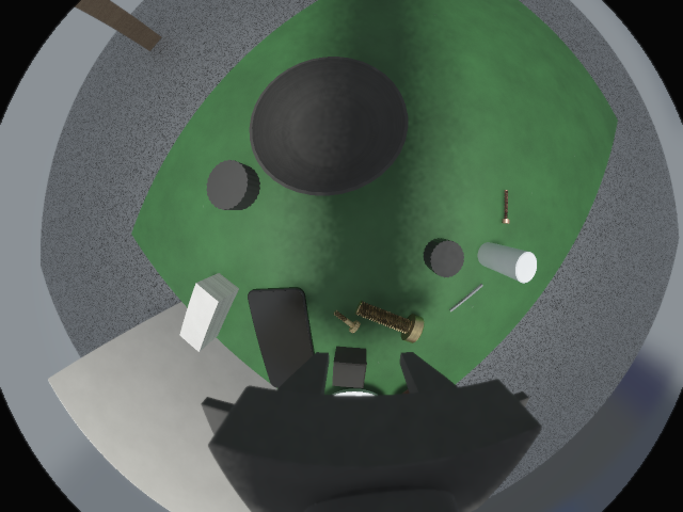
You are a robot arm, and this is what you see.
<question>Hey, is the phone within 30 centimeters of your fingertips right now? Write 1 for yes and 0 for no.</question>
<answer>1</answer>
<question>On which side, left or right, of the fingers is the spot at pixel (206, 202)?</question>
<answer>left</answer>
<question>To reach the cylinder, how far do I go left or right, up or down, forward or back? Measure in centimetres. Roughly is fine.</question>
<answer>right: 13, up: 5, forward: 5</answer>
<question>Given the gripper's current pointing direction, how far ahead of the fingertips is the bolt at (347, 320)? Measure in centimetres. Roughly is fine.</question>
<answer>11</answer>
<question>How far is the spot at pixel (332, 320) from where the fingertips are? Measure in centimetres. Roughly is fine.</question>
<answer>13</answer>
